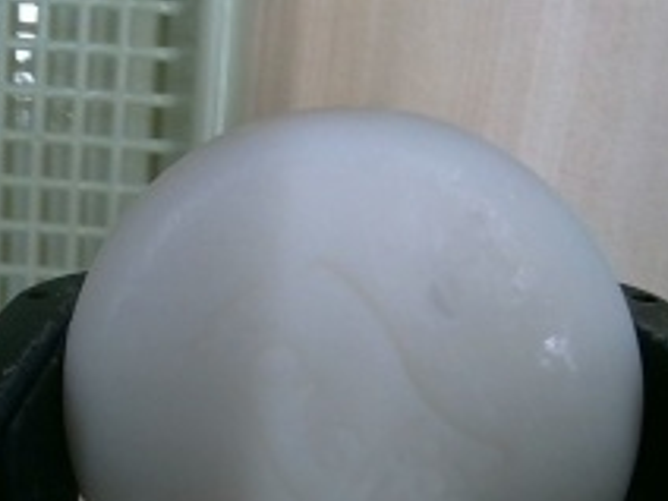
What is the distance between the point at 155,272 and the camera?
7.0 cm

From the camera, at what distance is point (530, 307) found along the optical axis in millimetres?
71

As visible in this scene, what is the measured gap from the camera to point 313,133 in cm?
7.3

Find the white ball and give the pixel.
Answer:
[354,382]

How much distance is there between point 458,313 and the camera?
0.07 m

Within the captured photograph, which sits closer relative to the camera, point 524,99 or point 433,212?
point 433,212

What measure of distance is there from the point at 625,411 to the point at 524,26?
0.12 meters

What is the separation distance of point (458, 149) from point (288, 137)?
0.71 inches

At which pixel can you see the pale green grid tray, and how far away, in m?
(17, 133), 0.143 m

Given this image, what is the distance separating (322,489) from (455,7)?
0.13 m

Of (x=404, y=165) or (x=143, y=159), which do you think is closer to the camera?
(x=404, y=165)

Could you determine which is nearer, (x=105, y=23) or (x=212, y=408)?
(x=212, y=408)

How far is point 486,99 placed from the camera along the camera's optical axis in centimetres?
16.6

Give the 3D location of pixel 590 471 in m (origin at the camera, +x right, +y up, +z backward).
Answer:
(0.026, -0.023, -0.073)

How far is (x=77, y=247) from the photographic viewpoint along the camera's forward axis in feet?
0.47

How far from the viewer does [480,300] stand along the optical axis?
6.9 cm

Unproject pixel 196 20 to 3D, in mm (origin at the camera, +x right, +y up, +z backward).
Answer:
(-27, 45, -132)

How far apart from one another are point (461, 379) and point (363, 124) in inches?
1.13

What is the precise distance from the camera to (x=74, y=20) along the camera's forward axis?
5.68 inches
